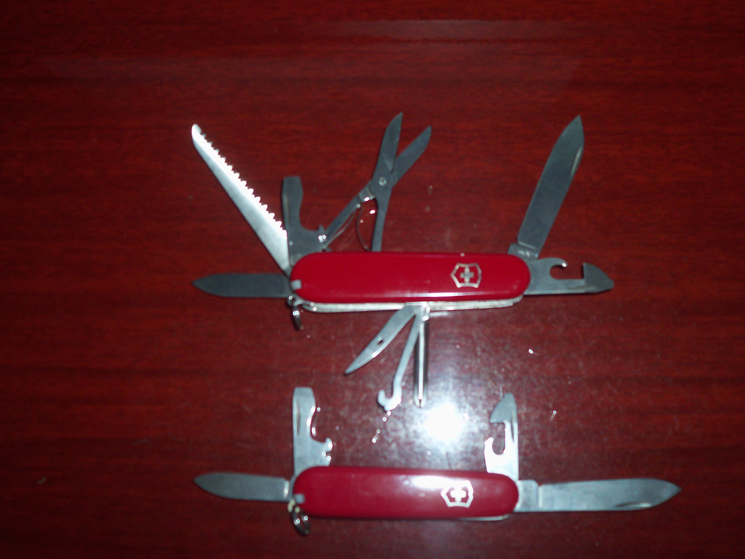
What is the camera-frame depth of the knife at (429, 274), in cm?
32.8
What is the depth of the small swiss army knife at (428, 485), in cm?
31.7
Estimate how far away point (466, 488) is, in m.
0.310
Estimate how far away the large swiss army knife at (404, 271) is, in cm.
32.8
